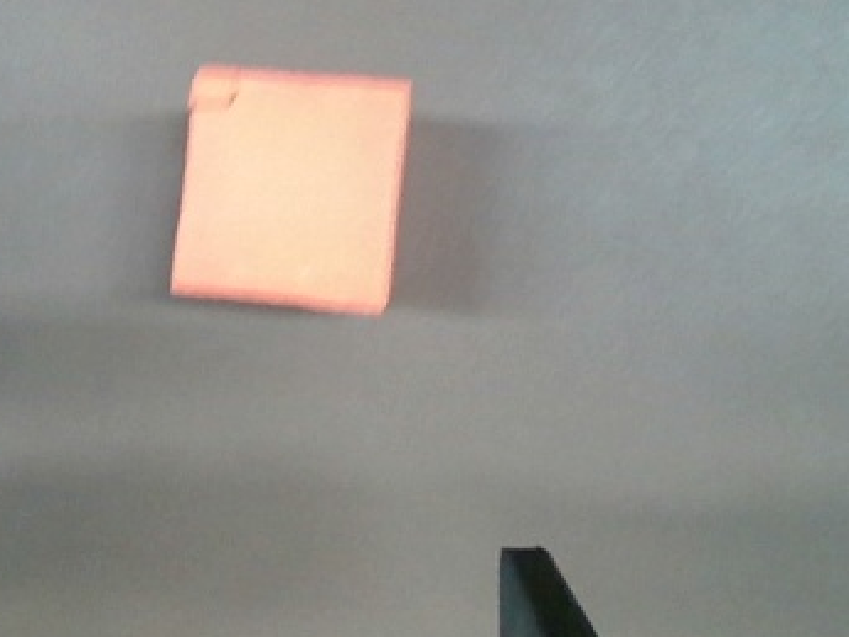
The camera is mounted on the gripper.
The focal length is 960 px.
Lining up with the orange block @ [296, 153] — what's the left/right and up/down move for the gripper?

right by 1.5 centimetres and up by 6.6 centimetres

Is the gripper going to be short of the orange block @ [296, 153] even after moving 4 centimetres in the direction it points? (yes/no)

yes

